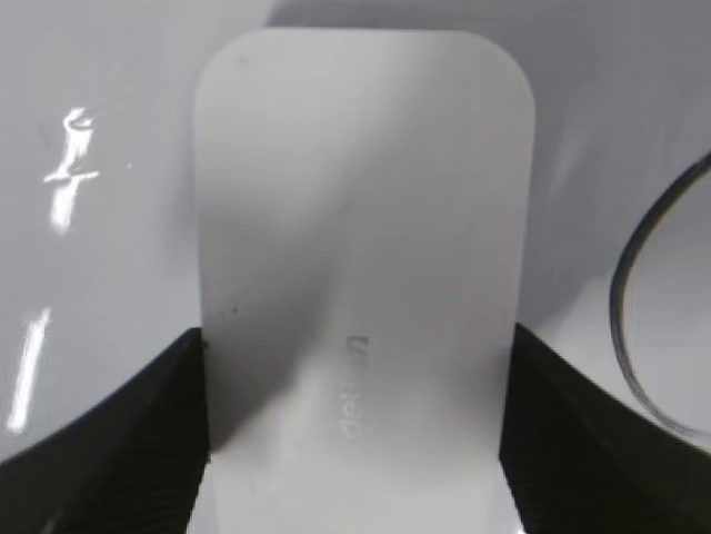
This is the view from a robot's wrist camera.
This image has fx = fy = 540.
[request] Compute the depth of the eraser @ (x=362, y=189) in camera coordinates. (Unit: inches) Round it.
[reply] About 4 in.
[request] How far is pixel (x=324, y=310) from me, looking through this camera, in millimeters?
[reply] 104 mm from the camera.
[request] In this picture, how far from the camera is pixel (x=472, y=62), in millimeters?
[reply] About 95 mm from the camera.
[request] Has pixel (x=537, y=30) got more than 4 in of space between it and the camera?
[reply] Yes.
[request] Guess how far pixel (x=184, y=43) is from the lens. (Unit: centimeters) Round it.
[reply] Pixel (x=184, y=43) sits about 14 cm away.
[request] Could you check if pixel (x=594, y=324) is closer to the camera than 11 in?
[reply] Yes.
